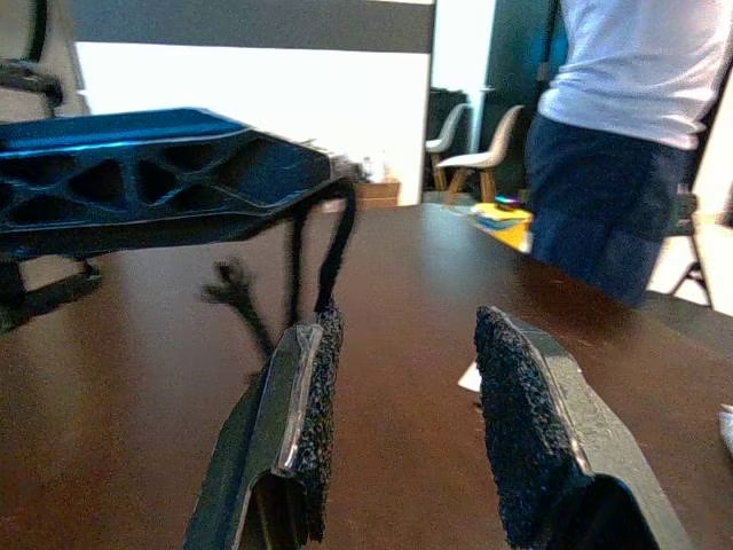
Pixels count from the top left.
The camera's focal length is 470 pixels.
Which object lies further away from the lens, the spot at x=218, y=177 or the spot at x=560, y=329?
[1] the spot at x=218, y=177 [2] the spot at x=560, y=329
2
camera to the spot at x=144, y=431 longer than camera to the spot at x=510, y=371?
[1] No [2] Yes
2
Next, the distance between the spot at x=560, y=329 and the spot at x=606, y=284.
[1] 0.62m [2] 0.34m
2
